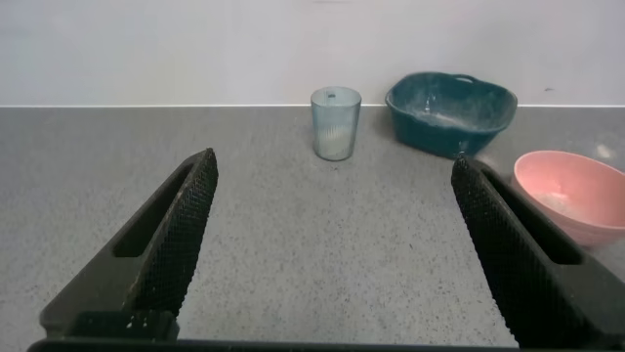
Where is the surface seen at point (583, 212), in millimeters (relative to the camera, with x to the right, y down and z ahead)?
(388, 53, 437)

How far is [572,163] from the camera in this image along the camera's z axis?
44.2 centimetres

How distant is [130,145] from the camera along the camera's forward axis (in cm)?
62.4

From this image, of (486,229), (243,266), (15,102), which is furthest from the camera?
(15,102)

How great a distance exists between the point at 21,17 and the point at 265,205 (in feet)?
2.216

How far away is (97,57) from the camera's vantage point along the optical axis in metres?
0.696

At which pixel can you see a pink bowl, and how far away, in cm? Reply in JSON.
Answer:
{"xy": [566, 186], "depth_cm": 45.3}

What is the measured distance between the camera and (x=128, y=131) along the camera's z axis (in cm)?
66.5

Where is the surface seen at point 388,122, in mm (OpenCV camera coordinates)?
(173, -110, 667)

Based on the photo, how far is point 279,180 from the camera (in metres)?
0.531

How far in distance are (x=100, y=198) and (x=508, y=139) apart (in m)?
0.736

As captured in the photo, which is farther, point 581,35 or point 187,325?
point 581,35

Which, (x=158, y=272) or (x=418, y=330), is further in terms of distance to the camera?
(x=418, y=330)

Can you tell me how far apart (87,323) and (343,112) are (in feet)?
1.531

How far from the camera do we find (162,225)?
0.271 feet

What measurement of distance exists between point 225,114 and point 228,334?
1.635ft

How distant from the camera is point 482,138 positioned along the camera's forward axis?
1.631 ft

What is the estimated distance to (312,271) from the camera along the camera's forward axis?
0.392 metres
